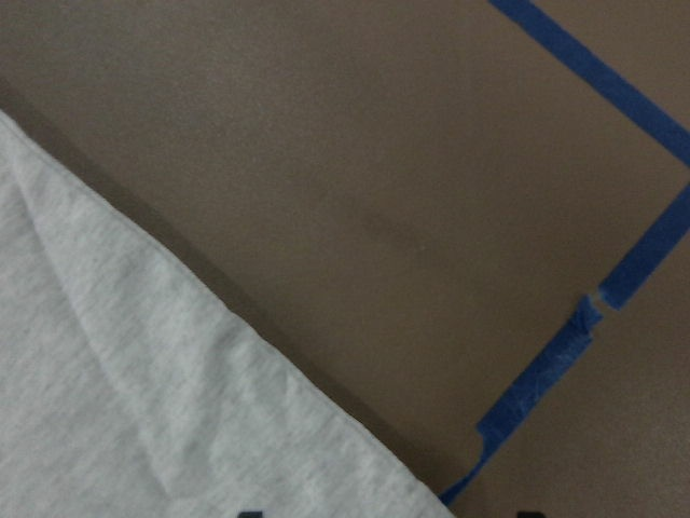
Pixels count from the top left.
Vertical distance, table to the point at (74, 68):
0.0 centimeters
